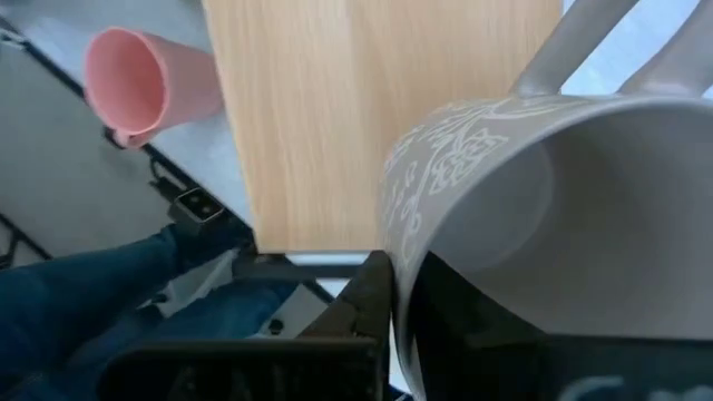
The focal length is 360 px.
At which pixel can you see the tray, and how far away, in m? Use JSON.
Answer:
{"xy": [368, 100], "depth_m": 0.212}

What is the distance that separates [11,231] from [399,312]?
2482 millimetres

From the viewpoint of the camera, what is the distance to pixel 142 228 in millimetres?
1540

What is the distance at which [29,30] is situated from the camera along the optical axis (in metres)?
0.440

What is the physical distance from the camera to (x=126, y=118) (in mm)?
329

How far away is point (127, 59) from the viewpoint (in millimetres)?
329

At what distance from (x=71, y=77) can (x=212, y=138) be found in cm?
21.0

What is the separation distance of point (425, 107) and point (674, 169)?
121 mm

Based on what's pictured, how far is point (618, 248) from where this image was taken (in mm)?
130

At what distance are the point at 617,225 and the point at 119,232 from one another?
1862 mm

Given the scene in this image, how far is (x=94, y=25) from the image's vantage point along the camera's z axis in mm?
411

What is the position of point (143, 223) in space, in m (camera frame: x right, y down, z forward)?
(-0.918, 0.084, 1.528)

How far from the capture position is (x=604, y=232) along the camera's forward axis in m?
0.135

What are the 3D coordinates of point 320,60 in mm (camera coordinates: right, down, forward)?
(-22, -84, 212)

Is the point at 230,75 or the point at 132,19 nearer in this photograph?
the point at 230,75

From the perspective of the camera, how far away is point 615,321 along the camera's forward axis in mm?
121

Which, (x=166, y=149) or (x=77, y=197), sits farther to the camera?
(x=77, y=197)

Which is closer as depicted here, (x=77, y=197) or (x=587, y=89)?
(x=587, y=89)
